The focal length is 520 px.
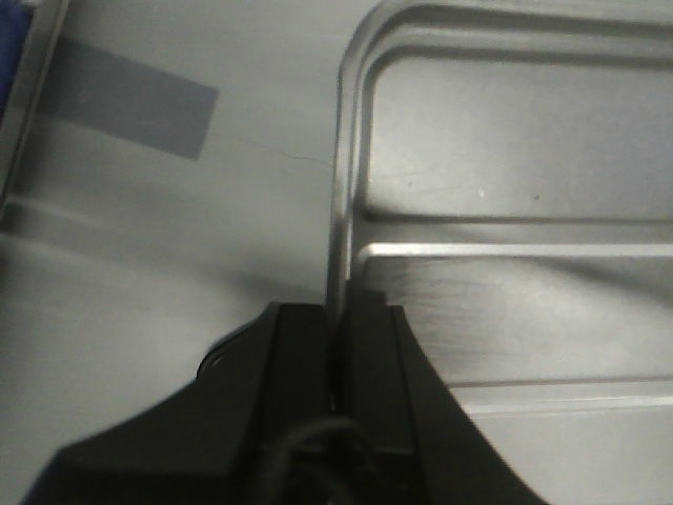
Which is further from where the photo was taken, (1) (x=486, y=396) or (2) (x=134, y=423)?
(1) (x=486, y=396)

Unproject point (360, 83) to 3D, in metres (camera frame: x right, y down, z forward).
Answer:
(0.009, -0.036, 0.128)

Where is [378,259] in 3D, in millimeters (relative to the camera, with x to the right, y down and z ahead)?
(14, 8, 134)

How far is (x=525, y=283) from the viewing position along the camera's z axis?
14.0 cm

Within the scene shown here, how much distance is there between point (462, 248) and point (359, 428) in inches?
2.93

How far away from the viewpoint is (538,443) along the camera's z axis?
14.5cm

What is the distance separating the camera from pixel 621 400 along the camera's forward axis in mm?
146

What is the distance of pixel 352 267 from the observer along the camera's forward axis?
5.26 inches

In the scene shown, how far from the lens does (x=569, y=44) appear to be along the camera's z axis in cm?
13.3

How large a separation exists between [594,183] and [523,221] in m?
0.02

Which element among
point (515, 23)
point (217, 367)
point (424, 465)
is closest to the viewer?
point (424, 465)

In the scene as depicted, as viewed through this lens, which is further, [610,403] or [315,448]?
[610,403]

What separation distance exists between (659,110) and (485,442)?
112 mm

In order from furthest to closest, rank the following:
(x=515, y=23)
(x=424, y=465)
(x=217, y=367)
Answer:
(x=515, y=23)
(x=217, y=367)
(x=424, y=465)

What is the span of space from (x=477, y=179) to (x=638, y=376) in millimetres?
74

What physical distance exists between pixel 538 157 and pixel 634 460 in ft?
0.30

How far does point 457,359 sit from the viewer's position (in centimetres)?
14.0

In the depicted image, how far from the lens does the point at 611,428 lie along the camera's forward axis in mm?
148

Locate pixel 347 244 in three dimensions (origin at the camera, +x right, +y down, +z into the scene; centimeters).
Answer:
(0.6, 0.4, 13.3)

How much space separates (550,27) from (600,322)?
79 mm

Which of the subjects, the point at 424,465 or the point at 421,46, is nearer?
the point at 424,465

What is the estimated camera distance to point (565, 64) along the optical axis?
0.13 meters

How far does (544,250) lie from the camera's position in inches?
5.48
